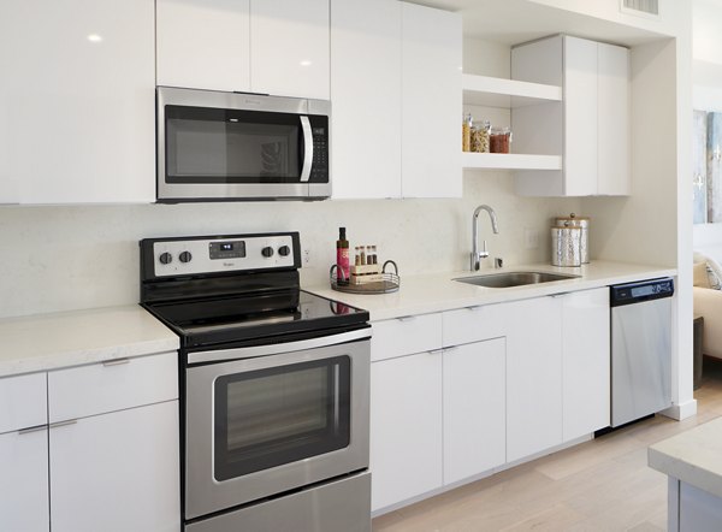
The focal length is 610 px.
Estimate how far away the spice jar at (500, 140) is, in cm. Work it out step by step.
Edge pixels: (500, 128), (500, 153)
True size ≈ 13.9 cm
Size in the image = 153 − 128 = 25 px
Depth = focal length × true size ÷ size in the image = 610 × 13.9 ÷ 25 = 339.2 cm
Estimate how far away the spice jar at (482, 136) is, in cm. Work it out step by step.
Edge pixels: (480, 121), (480, 152)
True size ≈ 16.7 cm
Size in the image = 152 − 121 = 31 px
Depth = focal length × true size ÷ size in the image = 610 × 16.7 ÷ 31 = 328.6 cm
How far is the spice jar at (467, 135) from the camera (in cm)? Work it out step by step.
Edge pixels: (467, 114), (466, 152)
True size ≈ 19.5 cm
Size in the image = √((467 − 466)² + (152 − 114)²) = 38 px
Depth = focal length × true size ÷ size in the image = 610 × 19.5 ÷ 38 = 313.0 cm
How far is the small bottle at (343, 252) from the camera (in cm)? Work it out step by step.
Edge pixels: (343, 227), (343, 283)
True size ≈ 26.0 cm
Size in the image = 283 − 227 = 56 px
Depth = focal length × true size ÷ size in the image = 610 × 26.0 ÷ 56 = 283.2 cm
